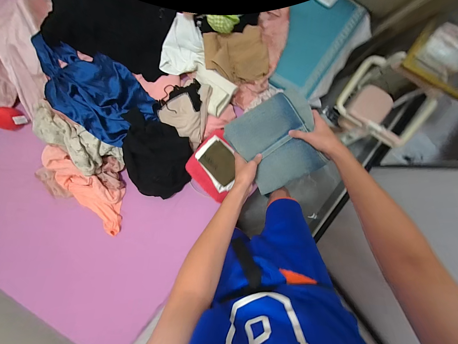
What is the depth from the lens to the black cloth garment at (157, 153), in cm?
82.4
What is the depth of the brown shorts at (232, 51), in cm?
79.6
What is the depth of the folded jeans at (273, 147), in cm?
50.9
